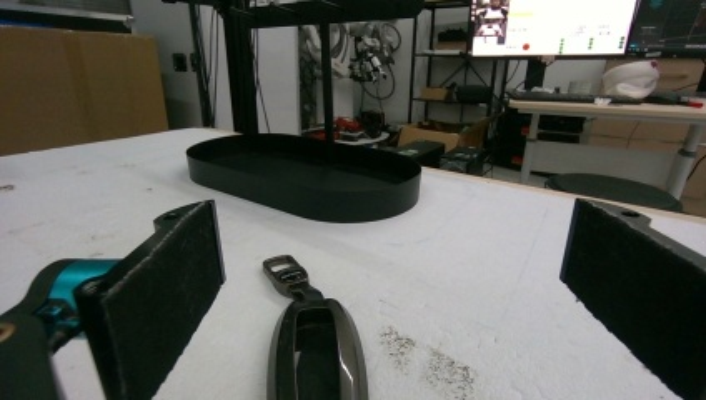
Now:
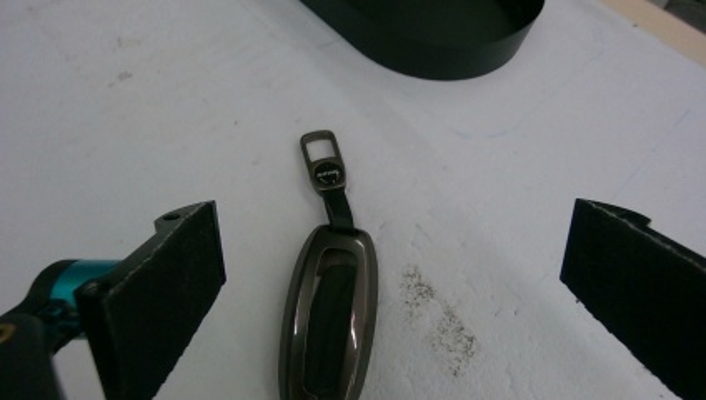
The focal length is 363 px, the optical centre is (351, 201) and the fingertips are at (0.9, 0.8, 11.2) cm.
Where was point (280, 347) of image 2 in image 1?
out of view
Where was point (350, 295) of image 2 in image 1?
[334, 341]
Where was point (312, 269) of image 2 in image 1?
[290, 327]
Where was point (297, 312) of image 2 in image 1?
[281, 356]
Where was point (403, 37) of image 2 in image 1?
[332, 191]
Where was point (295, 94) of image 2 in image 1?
[253, 243]
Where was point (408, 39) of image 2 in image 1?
[336, 192]
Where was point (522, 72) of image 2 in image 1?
[426, 210]
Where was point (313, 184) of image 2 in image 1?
[279, 287]
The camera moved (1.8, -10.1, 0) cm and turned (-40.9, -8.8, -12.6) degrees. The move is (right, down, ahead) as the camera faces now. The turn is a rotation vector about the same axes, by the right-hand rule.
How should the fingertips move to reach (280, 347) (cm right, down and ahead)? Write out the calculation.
Match in image 1: out of view, so can't triangulate
Estimated depth ≈ 15.8 cm
Right of the camera = (x − centre x) × depth / focal length = (280 − 351) × 15.8 / 363 = -3.1 cm
Down from the camera = (y − centre y) × depth / focal length = (347 − 201) × 15.8 / 363 = 6.4 cm
Offset = (right, down, depth) − fingertips = (-3.1, 6.4, 15.8) − (0.9, 0.8, 11.2) = (-4.0, 5.6, 4.6) cm
Between the fingers? no
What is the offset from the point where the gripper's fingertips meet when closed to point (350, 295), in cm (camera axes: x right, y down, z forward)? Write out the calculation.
Match in image 1: (334, 341)
Lens distortion: small
With the camera's turn undone = (334, 341) rotated by (40.9, 8.8, 12.6) degrees = (391, 71)
Parallax in y = 71 − 295 = -224 px
Pixels from centre = 71 − 201 = -130 px
Depth = (focal length × move down − pixels from centre × move ahead) / parallax = (363 × (-10.1) − (-130) × 0) / (-224) = (-3666.3 − 0) / (-224) = -3666.3 / (-224) = 16.4 cm
Right of the camera = (x − centre x) × depth / focal length = (350 − 351) × 16.4 / 363 = 0.0 cm
Down from the camera = (y − centre y) × depth / focal length = (295 − 201) × 16.4 / 363 = 4.2 cm
Offset = (right, down, depth) − fingertips = (0.0, 4.2, 16.4) − (0.9, 0.8, 11.2) = (-0.9, 3.4, 5.2) cm
Between the fingers? no
